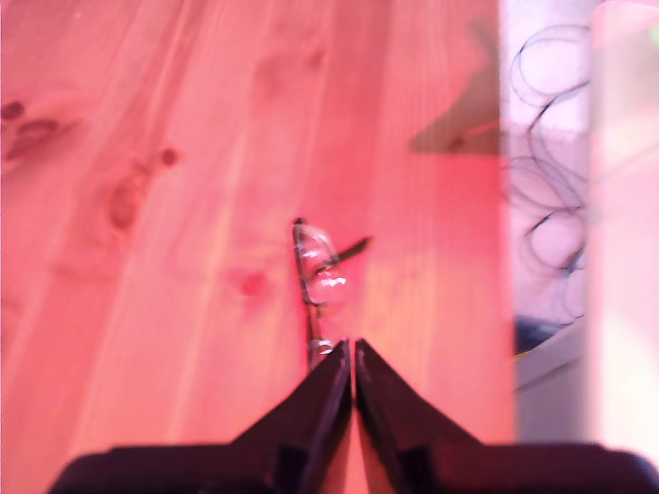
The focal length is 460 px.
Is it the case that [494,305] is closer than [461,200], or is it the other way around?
[494,305]

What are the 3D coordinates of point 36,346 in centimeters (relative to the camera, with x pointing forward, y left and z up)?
(25.5, 16.3, -5.1)

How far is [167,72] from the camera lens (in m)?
0.327

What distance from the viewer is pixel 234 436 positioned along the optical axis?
0.242 meters

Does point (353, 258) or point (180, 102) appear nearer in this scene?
point (353, 258)

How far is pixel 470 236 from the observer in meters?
0.292

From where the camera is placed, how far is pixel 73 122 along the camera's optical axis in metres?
0.308

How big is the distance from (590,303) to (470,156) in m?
0.119

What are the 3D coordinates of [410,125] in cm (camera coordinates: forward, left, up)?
(32.1, -5.1, 8.8)

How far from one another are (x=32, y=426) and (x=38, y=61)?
245 mm

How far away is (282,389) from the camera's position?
252 mm

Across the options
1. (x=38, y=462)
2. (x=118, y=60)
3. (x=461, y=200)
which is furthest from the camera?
(x=118, y=60)

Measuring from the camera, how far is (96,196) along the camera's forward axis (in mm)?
290

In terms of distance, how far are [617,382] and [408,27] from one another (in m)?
0.282

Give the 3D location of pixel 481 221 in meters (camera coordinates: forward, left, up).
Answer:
(0.296, -0.092, 0.020)

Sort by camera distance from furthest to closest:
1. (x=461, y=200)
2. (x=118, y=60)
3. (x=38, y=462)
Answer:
(x=118, y=60) → (x=461, y=200) → (x=38, y=462)

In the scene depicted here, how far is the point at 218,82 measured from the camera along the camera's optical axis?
32.7 cm

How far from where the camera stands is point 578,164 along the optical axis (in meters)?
0.322

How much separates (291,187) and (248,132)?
5.1 centimetres

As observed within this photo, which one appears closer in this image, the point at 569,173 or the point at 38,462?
the point at 38,462

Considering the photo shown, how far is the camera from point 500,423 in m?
0.250

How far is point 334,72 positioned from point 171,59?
0.116 m

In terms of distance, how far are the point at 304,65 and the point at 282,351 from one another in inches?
8.08
